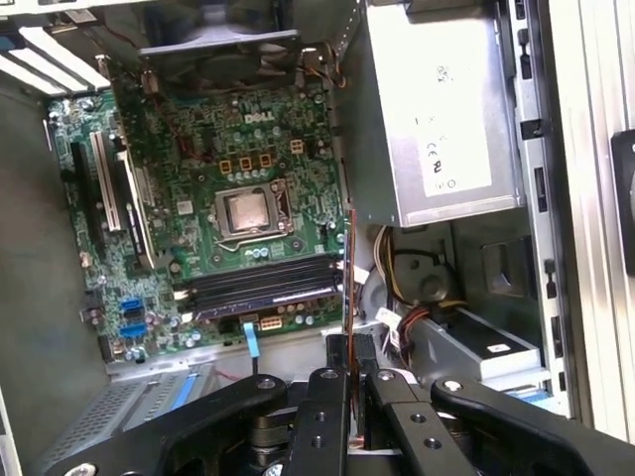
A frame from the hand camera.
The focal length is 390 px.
Give the depth of the spot at pixel <35, 319> relative to the camera.
Its depth is about 0.285 m.

Estimate the camera's range to the spot at pixel <602, 418>.
Approximately 0.241 m.

How far off is the spot at pixel <413, 456> from whoever took this picture?
The spot at pixel <413, 456> sits about 0.076 m away.

At what distance from the camera does the spot at pixel <496, 27> appear?
I'd say 0.232 m.

Depth estimate for the spot at pixel <461, 52>, please.
The depth is 0.232 m.

